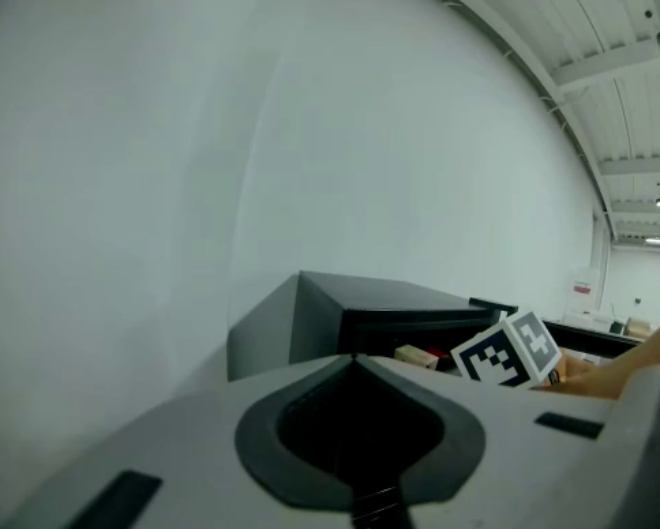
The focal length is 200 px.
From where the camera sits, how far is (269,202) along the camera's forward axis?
532 millimetres

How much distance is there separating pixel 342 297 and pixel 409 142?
63.9 cm

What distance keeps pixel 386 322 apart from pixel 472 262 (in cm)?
75.5

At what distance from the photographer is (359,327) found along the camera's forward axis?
25.6cm

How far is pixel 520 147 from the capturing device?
844 millimetres

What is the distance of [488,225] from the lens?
31.26 inches

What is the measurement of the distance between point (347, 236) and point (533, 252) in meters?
1.32

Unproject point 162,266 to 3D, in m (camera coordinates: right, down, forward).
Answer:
(-0.380, 0.007, 0.404)

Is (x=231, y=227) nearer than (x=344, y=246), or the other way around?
(x=231, y=227)

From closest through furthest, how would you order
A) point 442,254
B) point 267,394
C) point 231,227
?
point 267,394, point 231,227, point 442,254

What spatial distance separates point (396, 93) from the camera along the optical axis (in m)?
0.59

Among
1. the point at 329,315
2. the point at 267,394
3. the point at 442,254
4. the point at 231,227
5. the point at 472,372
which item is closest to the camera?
the point at 267,394

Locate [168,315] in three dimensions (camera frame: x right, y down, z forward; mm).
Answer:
(-389, 124, 427)

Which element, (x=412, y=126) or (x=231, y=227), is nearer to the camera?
(x=231, y=227)

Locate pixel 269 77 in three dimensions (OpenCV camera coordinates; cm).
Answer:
(-17.5, -50.1, 42.8)

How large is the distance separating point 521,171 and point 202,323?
1.65 metres

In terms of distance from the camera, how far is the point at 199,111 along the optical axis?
0.39 m

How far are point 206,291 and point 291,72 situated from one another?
667mm

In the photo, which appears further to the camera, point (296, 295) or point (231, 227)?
point (296, 295)

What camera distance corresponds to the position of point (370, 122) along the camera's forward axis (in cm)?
57.9

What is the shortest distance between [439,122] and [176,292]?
3.441 feet

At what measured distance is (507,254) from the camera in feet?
2.85

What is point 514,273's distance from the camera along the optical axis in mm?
913
